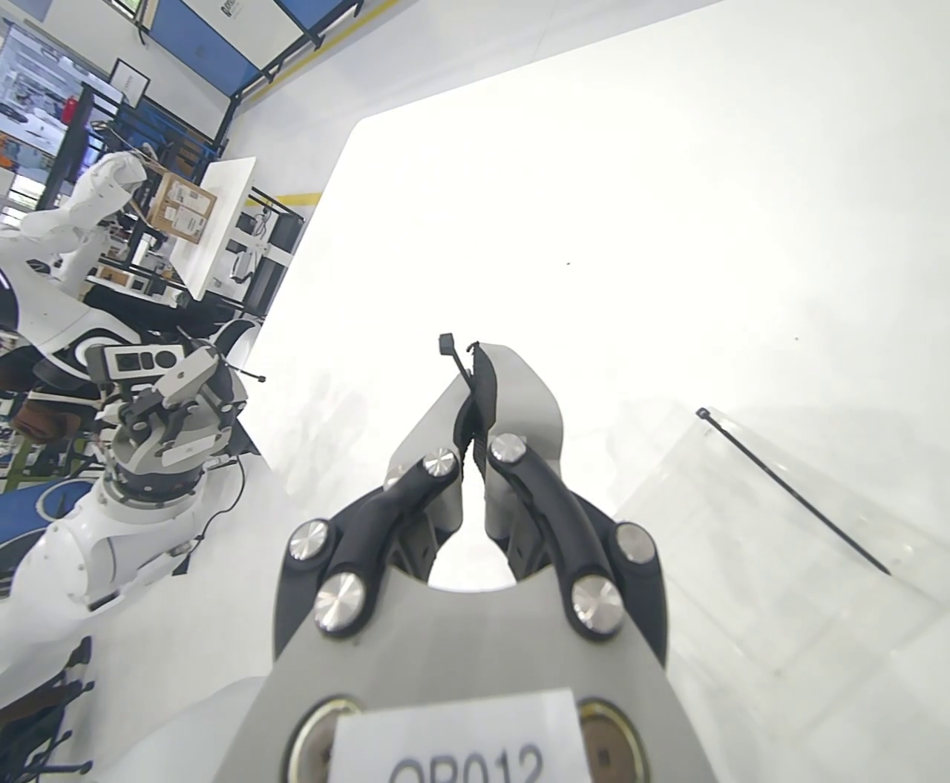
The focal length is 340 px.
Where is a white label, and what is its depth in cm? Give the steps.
Position in the image: (525, 738)
Edges: (335, 736), (581, 736)
Span in the image = 581 - 335 = 246 px
Actual span ≈ 3.2 cm
Distance = focal length · actual span / span in the image = 340 · 3.2 / 246 = 4.4 cm
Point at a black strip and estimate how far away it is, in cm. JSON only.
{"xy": [703, 414], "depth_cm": 16.3}
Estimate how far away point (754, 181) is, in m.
0.21
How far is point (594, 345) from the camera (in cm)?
24.9
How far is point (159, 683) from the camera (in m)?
2.07
